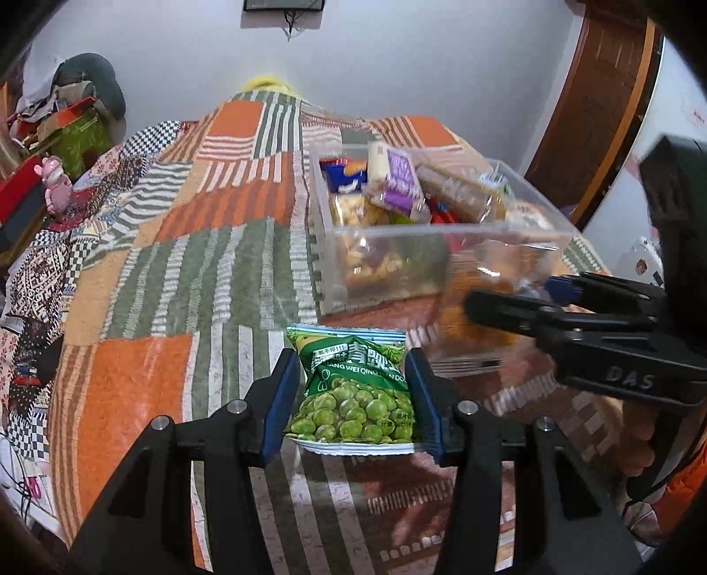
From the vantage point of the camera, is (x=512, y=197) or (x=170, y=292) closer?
(x=170, y=292)

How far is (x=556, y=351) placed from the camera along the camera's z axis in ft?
0.25

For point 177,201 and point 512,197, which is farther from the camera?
point 177,201

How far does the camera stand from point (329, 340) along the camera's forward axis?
0.388 ft

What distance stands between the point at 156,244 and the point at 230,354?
0.585ft

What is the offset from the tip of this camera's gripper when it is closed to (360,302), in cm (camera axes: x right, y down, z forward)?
(0.5, -2.2, 8.3)

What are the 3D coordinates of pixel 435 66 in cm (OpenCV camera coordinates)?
(49.8, -134.3, 119.9)

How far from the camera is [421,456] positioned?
0.13 metres

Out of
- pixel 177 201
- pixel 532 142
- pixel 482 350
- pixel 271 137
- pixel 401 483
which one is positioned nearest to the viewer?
pixel 401 483

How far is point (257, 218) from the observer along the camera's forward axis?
268 mm

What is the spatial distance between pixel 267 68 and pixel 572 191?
2198 mm

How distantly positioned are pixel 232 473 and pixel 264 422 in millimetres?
23

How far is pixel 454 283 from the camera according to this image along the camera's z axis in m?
0.15

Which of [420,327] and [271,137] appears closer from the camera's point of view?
[420,327]

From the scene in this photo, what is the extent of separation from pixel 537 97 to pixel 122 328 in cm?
258.1

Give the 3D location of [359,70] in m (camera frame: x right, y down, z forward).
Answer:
(0.028, -1.215, 1.175)

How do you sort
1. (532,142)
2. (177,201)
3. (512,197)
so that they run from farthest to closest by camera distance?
1. (532,142)
2. (177,201)
3. (512,197)

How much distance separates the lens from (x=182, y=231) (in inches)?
9.98

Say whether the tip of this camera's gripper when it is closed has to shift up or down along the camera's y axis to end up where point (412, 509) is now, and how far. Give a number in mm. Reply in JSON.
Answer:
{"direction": "down", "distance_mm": 93}

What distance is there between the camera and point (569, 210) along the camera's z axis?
1.32 meters

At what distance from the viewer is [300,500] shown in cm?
12.0

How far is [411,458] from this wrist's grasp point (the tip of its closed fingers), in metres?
0.07

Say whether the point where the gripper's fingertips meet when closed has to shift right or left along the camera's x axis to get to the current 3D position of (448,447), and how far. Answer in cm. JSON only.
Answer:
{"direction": "right", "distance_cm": 2.7}

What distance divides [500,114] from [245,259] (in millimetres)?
2180

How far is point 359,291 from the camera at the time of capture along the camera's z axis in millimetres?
206

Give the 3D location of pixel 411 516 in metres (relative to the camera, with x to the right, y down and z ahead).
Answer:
(0.033, 0.131, 0.110)

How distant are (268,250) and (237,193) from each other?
146mm
